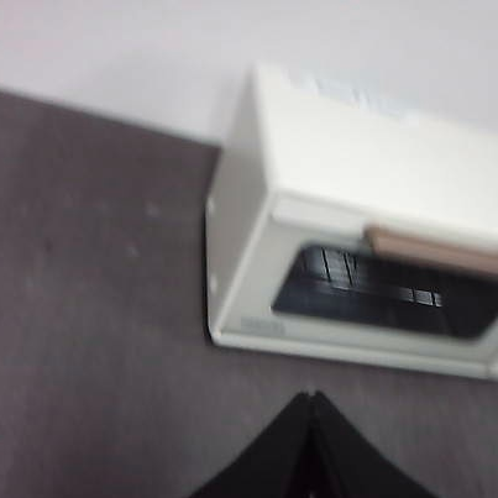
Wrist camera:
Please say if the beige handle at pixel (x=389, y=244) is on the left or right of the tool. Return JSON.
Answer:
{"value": "right"}
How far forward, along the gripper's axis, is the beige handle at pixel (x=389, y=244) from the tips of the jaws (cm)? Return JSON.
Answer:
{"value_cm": 28.8}
